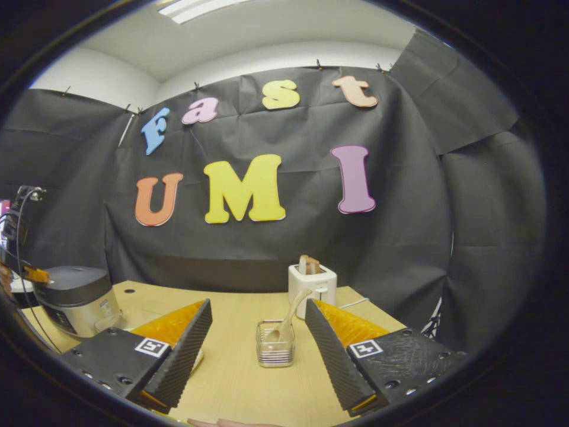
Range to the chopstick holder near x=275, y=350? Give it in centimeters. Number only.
27.6
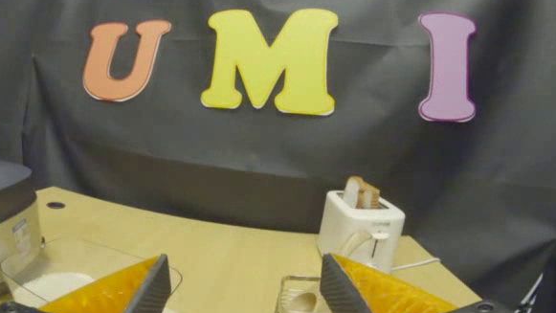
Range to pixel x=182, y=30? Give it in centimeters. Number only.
85.4
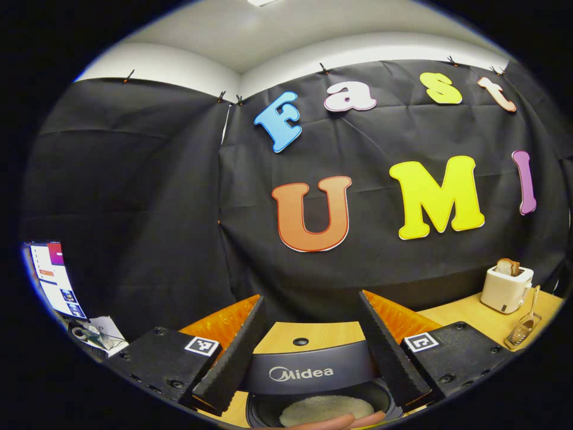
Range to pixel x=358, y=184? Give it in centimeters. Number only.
60.3
